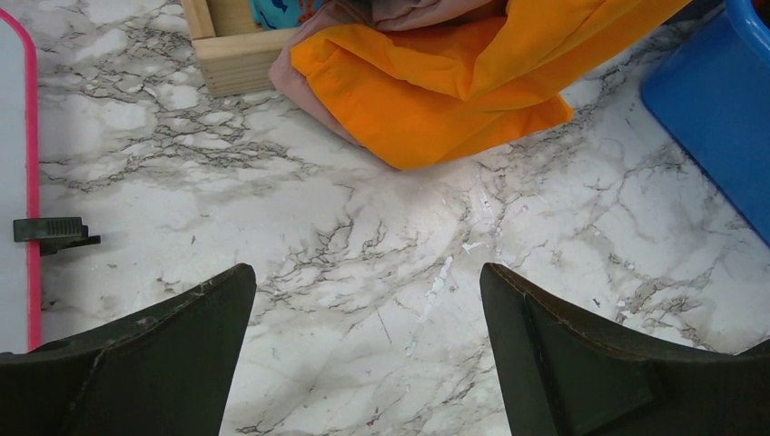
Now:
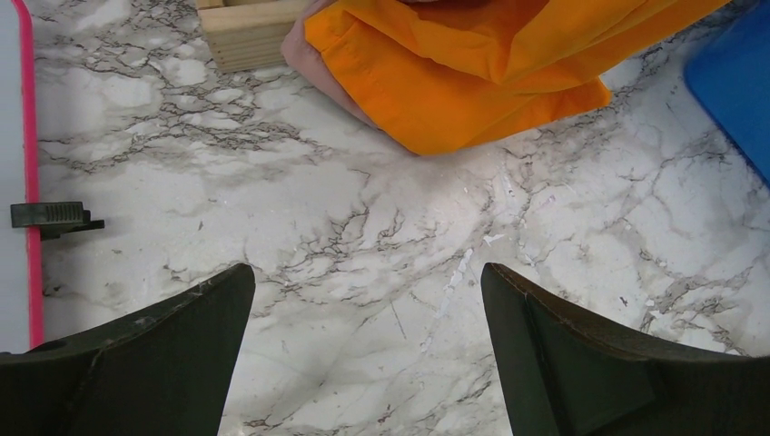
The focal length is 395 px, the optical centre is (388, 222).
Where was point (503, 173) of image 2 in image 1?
[478, 185]
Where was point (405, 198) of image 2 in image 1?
[387, 210]
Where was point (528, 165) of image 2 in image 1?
[502, 178]
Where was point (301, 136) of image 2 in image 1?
[288, 154]
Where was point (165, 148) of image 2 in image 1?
[159, 167]
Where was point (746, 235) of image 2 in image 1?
[706, 238]
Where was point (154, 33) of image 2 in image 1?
[149, 61]
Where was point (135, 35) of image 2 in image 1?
[131, 64]
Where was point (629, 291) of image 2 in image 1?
[601, 292]
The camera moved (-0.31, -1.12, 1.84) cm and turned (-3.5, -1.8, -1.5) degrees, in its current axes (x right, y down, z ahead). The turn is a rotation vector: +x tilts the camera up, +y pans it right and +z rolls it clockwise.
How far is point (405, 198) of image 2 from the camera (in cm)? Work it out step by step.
Same point in image 1: (387, 210)
Lens distortion: small
Corrected for the turn = (387, 210) rotated by (3.5, 1.8, 1.5) degrees = (400, 186)
Shift in y = 186 - 198 = -12 px
Pixels from centre = 186 - 222 = -36 px
Depth = (focal length · move down - pixels from centre · move ahead) / shift = (395 · (-1.12) - (-36) · 1.84) / (-12) = (-442.4 - (-66.24)) / (-12) = -376.16 / (-12) = 31.3 cm
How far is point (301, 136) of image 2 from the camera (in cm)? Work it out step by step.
Same point in image 1: (288, 154)
Lens distortion: small
Corrected for the turn = (288, 154) rotated by (3.5, 1.8, 1.5) degrees = (302, 127)
Shift in y = 127 - 136 = -9 px, too small to triangulate
Depth ≈ 30.1 cm
